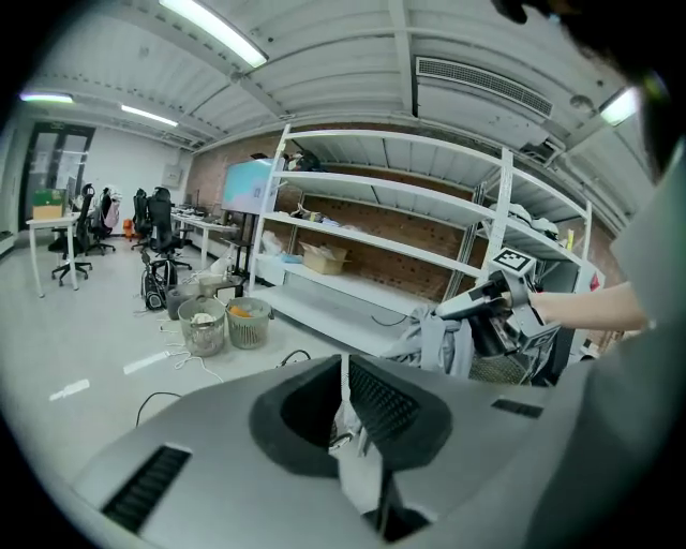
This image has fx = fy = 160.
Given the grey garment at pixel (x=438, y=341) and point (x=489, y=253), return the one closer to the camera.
the grey garment at pixel (x=438, y=341)
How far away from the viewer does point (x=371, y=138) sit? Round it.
4 feet
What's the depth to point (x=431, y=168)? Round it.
4 feet
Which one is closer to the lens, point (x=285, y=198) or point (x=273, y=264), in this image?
point (x=273, y=264)
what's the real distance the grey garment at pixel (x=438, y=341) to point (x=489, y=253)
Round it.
4 feet
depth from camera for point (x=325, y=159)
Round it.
6 feet
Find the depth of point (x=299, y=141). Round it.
4 feet
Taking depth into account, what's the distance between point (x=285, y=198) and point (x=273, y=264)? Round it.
4 feet
